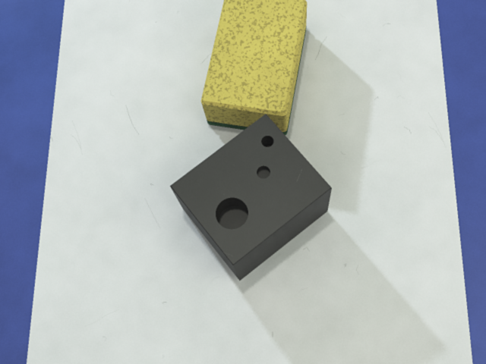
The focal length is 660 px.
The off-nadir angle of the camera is 19°.
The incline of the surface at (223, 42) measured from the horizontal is 0°.
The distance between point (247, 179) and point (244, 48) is 0.10 metres.
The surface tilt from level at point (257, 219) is 0°.
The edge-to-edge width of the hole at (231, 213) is 0.02 metres.
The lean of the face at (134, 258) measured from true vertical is 90°.
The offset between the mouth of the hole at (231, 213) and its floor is 0.02 metres.
